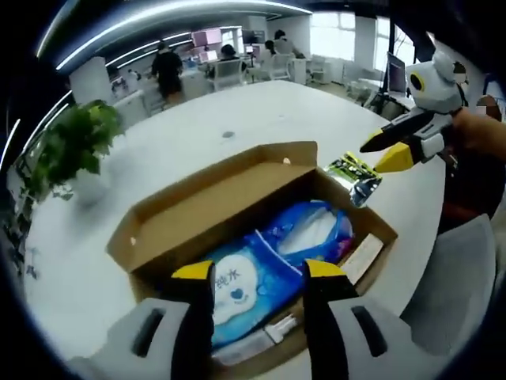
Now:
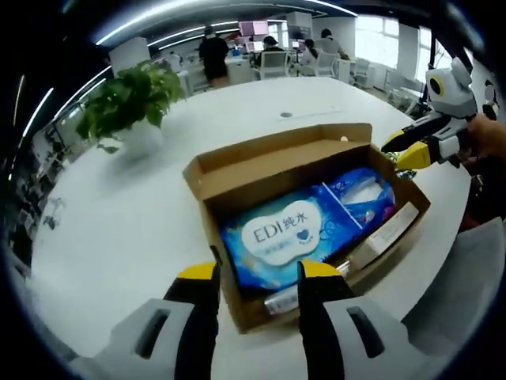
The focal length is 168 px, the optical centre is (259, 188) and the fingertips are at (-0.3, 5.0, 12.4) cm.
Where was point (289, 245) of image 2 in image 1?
[223, 305]
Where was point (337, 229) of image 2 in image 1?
[276, 283]
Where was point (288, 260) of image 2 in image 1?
[225, 319]
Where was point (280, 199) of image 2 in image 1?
[210, 254]
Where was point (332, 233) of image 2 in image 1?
[271, 287]
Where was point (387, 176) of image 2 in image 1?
[339, 205]
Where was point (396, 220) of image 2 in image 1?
[356, 256]
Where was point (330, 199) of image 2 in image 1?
[265, 249]
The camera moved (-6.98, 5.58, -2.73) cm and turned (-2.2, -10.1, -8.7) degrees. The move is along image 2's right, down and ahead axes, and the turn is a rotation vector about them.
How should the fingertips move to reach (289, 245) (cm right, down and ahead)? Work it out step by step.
Same point in image 1: (223, 305)
Lens distortion: too large to triangulate
Depth ≈ 20.1 cm
Right of the camera ≈ 3.8 cm
Down from the camera ≈ 7.1 cm
Offset = (right, down, depth) − fingertips = (3.8, 7.1, 20.1) − (-0.3, 5.0, 12.4) = (4.1, 2.1, 7.7) cm
Between the fingers? no
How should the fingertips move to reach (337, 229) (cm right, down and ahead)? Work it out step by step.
Same point in image 1: (276, 283)
Lens distortion: too large to triangulate
Depth ≈ 20.3 cm
Right of the camera ≈ 10.5 cm
Down from the camera ≈ 5.5 cm
Offset = (right, down, depth) − fingertips = (10.5, 5.5, 20.3) − (-0.3, 5.0, 12.4) = (10.8, 0.5, 7.9) cm
Between the fingers? no
